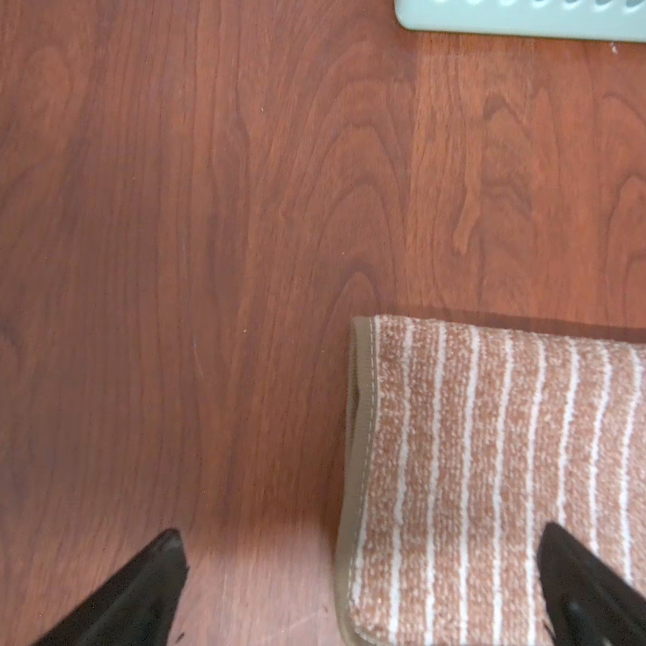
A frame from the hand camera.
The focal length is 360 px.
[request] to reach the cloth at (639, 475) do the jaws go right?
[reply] Yes.
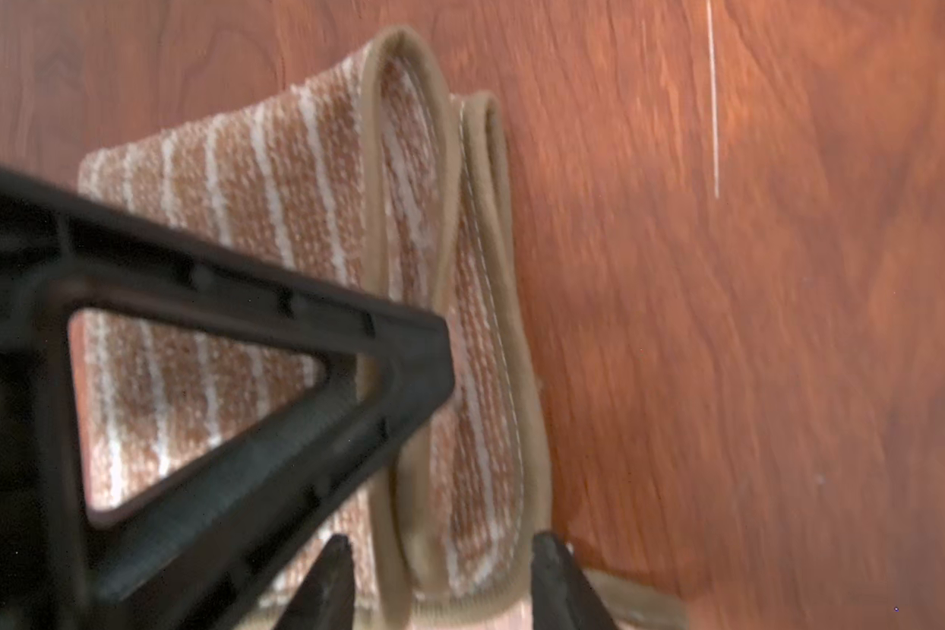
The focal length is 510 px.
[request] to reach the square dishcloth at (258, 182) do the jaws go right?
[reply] No.
